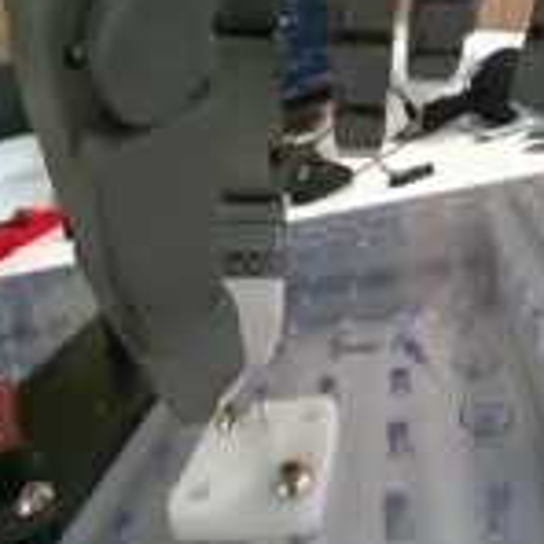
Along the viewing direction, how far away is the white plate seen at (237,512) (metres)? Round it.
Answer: 0.12m.
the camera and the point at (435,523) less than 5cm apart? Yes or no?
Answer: No.
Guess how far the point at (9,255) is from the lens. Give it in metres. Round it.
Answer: 0.89m.
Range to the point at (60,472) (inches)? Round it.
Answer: 6in.
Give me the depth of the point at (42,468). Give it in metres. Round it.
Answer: 0.16m.
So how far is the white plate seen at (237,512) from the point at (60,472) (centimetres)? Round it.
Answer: 6cm.
